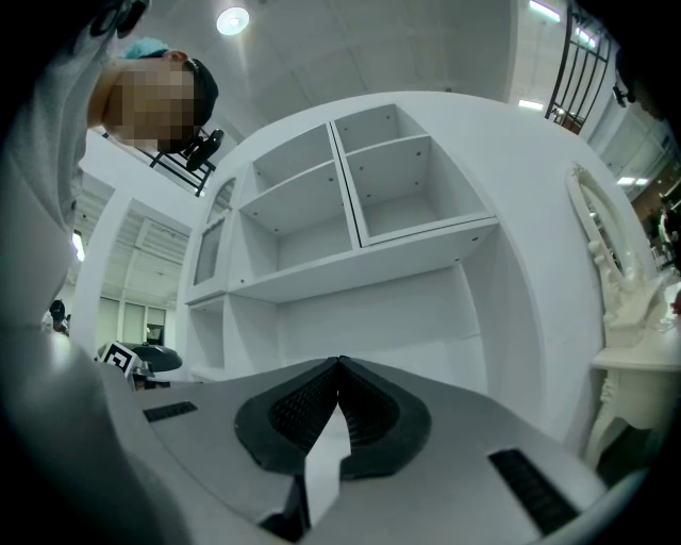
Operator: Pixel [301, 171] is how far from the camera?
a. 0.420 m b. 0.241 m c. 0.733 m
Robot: c
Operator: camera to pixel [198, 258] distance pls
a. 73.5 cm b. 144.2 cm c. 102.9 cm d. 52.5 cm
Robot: d
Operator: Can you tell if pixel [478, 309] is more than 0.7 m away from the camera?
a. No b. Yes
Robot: a
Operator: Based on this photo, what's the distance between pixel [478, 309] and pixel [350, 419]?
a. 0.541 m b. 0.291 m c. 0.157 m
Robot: a
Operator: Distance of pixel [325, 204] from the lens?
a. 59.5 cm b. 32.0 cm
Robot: a
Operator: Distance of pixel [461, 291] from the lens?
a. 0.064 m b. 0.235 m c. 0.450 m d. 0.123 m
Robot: c
